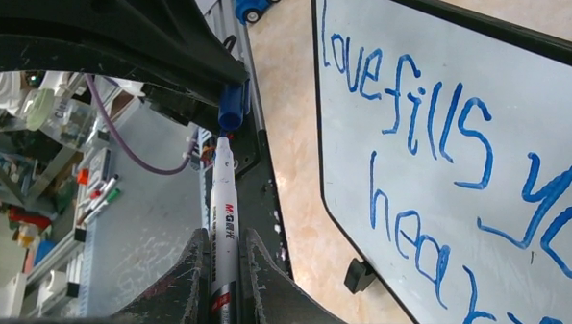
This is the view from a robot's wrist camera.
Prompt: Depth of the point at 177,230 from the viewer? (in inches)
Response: 23.1 inches

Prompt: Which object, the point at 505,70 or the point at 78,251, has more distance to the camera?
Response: The point at 78,251

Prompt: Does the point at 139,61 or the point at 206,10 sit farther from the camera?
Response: The point at 206,10

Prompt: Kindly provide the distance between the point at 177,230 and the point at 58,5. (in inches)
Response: 19.3 inches

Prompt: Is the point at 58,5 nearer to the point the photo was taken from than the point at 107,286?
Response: Yes

